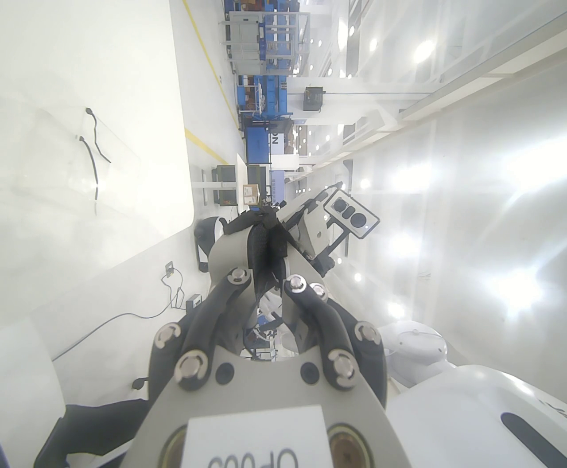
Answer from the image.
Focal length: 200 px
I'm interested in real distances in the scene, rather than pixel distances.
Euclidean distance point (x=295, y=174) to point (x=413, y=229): 12.2 feet
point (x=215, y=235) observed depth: 7.7 feet
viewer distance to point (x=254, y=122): 18.5 feet
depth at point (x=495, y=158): 9.8 feet
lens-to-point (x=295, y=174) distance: 21.3 feet
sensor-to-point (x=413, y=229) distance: 13.6 feet
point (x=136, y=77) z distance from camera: 1.1 feet
